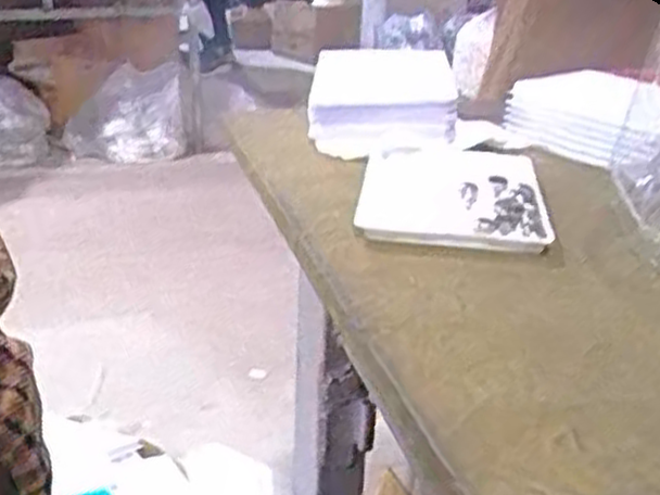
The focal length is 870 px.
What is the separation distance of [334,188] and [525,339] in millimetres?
156

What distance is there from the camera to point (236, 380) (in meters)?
1.819

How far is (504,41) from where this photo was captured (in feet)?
3.079

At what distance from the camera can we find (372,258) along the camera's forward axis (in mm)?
408

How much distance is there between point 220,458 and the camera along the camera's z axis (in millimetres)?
835

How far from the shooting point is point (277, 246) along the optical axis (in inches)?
99.85

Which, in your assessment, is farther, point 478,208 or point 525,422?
point 478,208

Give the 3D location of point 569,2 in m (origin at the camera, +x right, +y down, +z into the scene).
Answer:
(0.218, -0.223, 0.799)

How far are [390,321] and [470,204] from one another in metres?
0.129

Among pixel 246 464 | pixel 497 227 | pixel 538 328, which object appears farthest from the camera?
pixel 246 464

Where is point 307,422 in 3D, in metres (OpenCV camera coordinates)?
(-0.018, 0.142, 0.708)

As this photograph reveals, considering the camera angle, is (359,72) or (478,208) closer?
(478,208)

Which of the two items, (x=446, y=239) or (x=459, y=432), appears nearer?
(x=459, y=432)

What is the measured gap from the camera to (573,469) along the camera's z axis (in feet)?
0.898

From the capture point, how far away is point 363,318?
1.158 feet

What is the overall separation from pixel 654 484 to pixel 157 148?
2696 mm

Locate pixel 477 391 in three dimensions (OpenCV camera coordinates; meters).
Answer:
(0.051, 0.050, 0.306)

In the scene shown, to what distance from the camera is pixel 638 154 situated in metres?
0.481

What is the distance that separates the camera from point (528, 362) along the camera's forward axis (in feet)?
1.076

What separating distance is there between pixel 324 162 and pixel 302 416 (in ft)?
0.890

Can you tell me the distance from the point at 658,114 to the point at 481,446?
10.27 inches

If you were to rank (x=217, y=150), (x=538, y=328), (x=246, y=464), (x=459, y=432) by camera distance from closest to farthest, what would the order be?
(x=459, y=432), (x=538, y=328), (x=246, y=464), (x=217, y=150)

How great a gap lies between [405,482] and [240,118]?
2137mm
